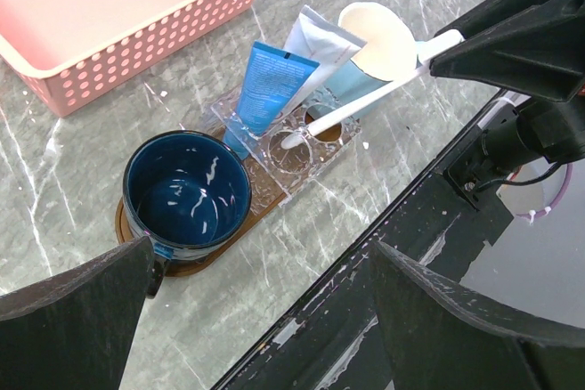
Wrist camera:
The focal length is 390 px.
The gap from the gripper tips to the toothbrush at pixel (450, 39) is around 0.19 m.
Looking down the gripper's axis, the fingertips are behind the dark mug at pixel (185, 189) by 0.14 m.
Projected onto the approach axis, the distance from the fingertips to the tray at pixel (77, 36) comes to 0.30 m.
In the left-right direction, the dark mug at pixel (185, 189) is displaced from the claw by 0.07 m to the left.
